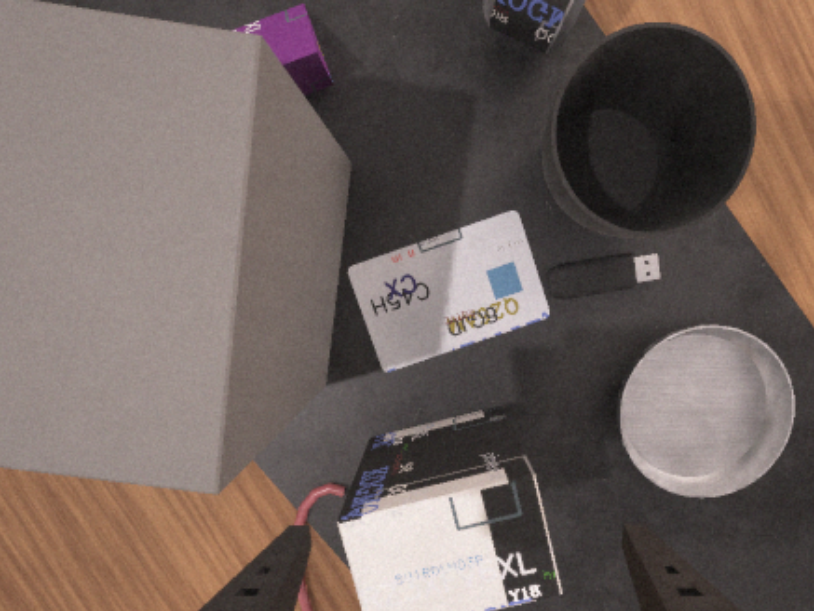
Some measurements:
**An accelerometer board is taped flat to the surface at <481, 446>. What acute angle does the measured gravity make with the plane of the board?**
0 degrees.

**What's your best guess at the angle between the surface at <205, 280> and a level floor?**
0 degrees.

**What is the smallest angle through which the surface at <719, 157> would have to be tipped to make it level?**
85 degrees.

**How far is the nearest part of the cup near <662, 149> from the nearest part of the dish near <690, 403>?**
5 cm.

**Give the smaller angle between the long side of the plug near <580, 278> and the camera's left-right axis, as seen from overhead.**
9 degrees.

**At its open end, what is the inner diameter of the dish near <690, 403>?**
8 cm.

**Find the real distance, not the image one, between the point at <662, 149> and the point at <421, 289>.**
13 cm.

